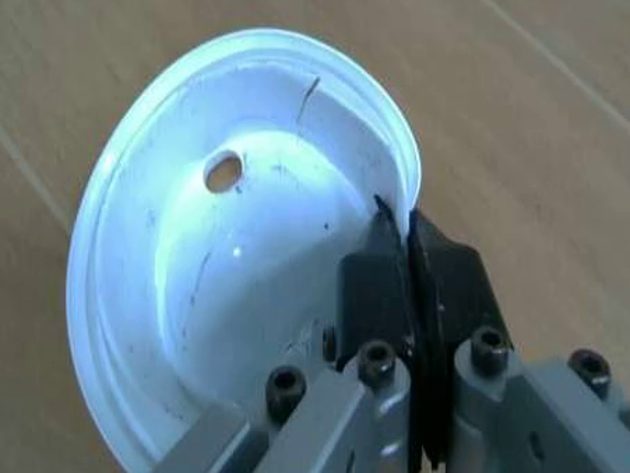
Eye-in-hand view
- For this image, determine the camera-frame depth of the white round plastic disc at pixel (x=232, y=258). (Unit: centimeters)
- Depth: 14.3cm.
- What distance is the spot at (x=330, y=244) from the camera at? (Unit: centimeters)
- Estimated at 14.2cm.
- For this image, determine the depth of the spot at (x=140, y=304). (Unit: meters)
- It's roughly 0.134m from the lens.
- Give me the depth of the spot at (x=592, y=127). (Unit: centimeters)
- That's 14.9cm.
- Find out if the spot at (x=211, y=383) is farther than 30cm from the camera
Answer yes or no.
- No
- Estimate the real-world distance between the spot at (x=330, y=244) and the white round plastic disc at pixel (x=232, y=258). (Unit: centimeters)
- My estimate is 3.1cm.
